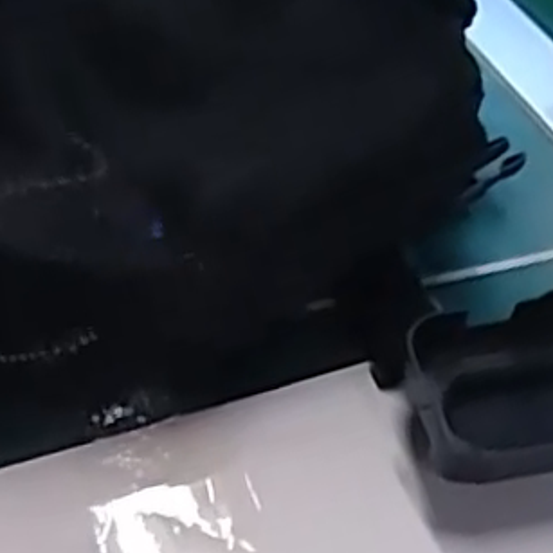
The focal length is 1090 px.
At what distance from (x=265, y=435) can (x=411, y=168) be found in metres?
0.118

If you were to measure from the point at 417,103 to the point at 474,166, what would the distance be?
0.035m

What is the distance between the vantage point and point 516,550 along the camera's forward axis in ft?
0.999

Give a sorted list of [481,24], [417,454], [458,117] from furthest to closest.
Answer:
[481,24] > [458,117] > [417,454]

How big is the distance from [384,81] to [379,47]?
1.6 centimetres

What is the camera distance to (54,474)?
31.1cm

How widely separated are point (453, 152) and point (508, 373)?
0.325ft

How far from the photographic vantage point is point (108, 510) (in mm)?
299

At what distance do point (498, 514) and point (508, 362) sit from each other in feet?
0.158

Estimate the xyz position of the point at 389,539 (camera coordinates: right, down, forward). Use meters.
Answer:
(0.031, 0.072, 0.303)

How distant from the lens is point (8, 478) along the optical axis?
31.1 centimetres

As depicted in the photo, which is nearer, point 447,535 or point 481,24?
point 447,535

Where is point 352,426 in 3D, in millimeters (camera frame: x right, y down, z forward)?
(23, 45, 328)

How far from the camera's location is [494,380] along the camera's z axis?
0.334m

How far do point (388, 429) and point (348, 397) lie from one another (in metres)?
0.017

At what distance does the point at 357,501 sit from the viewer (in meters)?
0.309

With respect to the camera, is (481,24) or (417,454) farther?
(481,24)

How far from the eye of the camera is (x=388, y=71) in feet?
1.258

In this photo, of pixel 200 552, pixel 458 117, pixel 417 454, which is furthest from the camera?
pixel 458 117

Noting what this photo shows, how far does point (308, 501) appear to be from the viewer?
1.013 feet

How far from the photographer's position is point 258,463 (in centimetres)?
31.6

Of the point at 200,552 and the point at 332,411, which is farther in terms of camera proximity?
the point at 332,411

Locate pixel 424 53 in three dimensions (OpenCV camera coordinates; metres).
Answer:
(0.054, -0.082, 0.395)
